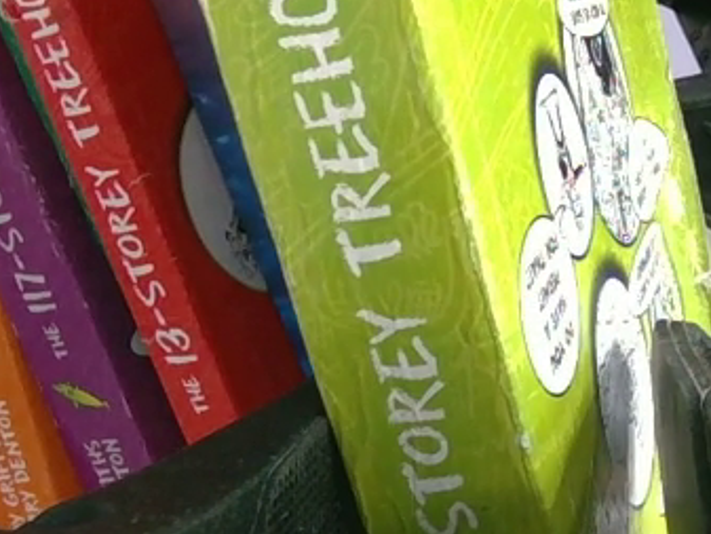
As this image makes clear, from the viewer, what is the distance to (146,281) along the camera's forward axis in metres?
0.190

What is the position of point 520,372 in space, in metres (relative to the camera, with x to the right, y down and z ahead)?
(0.017, 0.011, 0.096)

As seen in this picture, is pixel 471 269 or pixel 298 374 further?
pixel 298 374

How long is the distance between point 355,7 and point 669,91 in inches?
5.09

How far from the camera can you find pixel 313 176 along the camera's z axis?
9.5cm

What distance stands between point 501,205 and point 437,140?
0.042 ft

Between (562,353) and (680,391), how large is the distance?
1.9cm

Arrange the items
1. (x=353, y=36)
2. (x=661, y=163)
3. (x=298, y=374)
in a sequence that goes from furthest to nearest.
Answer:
1. (x=298, y=374)
2. (x=661, y=163)
3. (x=353, y=36)

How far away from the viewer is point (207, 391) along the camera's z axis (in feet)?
0.638

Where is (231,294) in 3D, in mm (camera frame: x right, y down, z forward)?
(-24, 5, 195)

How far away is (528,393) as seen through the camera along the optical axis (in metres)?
0.097

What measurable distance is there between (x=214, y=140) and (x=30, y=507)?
10.0 centimetres

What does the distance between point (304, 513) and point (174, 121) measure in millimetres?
114

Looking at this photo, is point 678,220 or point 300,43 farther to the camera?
point 678,220

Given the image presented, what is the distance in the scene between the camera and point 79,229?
217 mm

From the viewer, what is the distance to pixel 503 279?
3.77 inches

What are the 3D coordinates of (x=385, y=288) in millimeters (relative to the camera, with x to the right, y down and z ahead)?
(3, 2, 96)

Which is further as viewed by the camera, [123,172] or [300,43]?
[123,172]

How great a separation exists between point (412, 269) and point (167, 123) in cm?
10.7

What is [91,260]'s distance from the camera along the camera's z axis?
218 millimetres

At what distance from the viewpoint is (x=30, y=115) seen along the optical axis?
21.2 cm

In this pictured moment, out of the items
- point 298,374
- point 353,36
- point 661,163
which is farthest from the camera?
point 298,374

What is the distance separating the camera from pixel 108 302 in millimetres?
219
